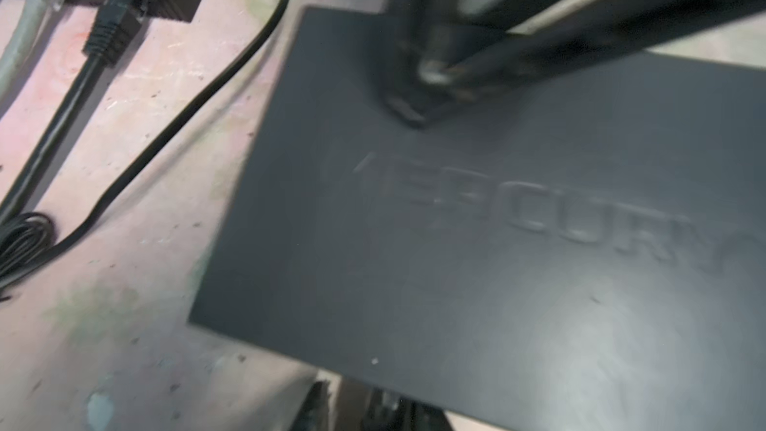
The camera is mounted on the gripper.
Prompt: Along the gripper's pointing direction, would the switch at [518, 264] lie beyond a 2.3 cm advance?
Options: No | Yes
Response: No

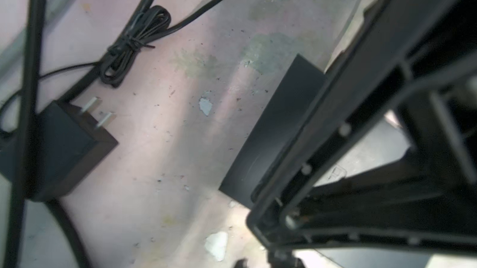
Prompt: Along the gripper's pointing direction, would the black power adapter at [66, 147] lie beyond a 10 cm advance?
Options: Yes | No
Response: No

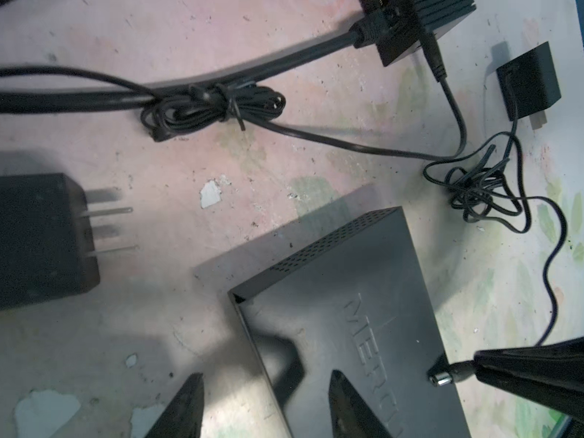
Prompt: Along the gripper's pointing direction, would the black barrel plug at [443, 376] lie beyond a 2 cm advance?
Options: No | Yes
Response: Yes

